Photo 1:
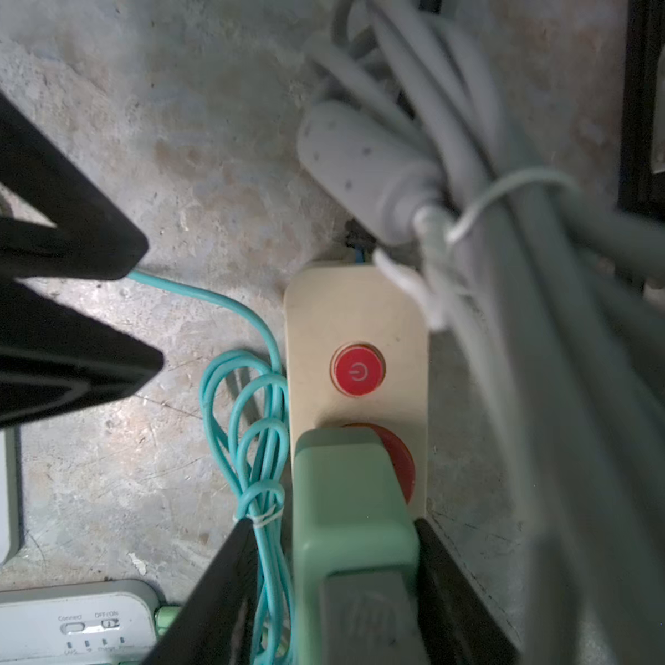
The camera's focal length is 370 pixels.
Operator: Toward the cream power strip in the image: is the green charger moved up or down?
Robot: up
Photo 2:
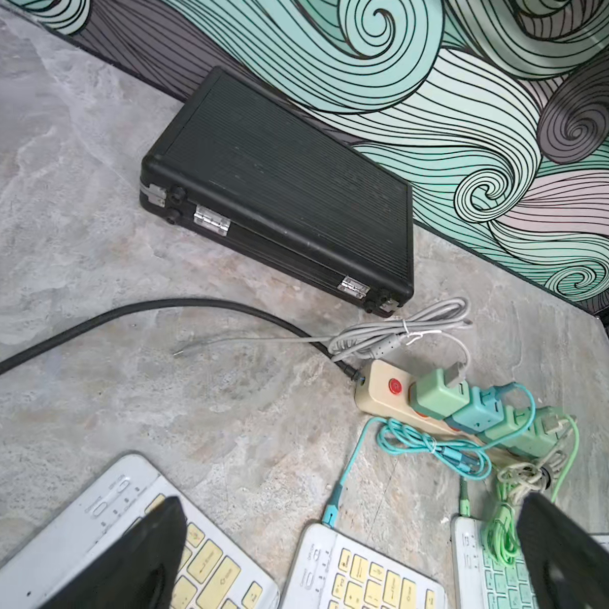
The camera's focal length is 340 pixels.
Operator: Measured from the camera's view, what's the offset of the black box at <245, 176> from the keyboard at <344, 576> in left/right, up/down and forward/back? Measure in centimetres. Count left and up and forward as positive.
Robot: +10.3, +33.3, +7.4
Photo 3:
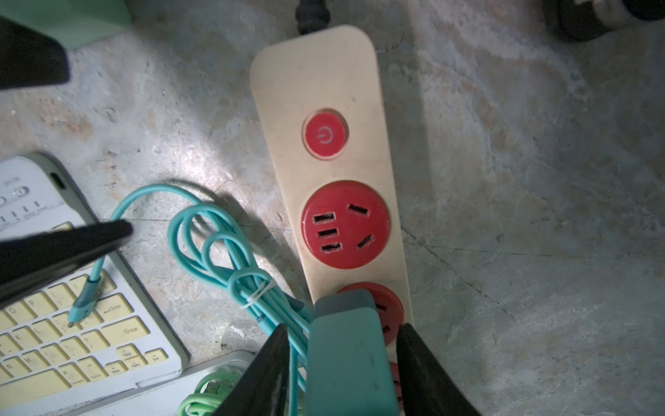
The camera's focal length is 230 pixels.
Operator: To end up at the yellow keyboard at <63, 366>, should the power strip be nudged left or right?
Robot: left
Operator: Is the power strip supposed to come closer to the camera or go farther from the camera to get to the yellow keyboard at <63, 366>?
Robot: farther
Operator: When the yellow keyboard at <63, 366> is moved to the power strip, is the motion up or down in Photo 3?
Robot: up
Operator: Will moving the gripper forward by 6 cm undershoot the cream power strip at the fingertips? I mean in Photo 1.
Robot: no
